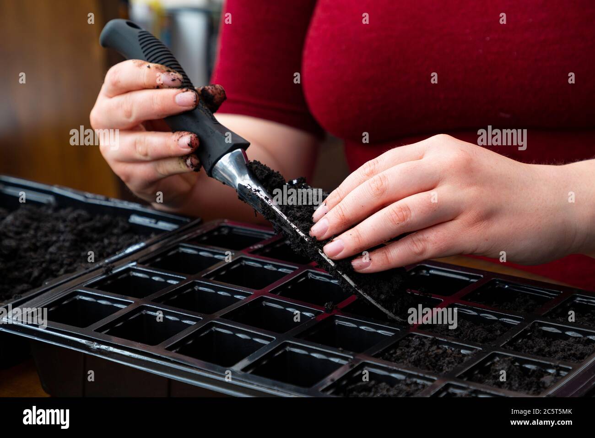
Estimate the distance between the camera and the empty tray cell at (x=220, y=344). No need to be exact.
54 centimeters

i need the depth for the ribbed rubber grip at (x=182, y=121)
No need to be exact.
62 centimeters

Checking: how far is point (x=266, y=90) from the empty tray cell at (x=220, y=344)? No need to be exact.
29 centimeters

How far is the trowel blade at (x=291, y=228) from me, looking through this camera? No need to be exact.
55 centimeters

Check whether point (x=253, y=6) lies at a greater depth than point (x=133, y=309). (Y/N)
Y

Depth reading at point (x=266, y=90)? No need to be exact.
78 centimeters

Please tell me the depth of point (x=56, y=229) as seen from the camera. No need to be exact.
73 centimeters

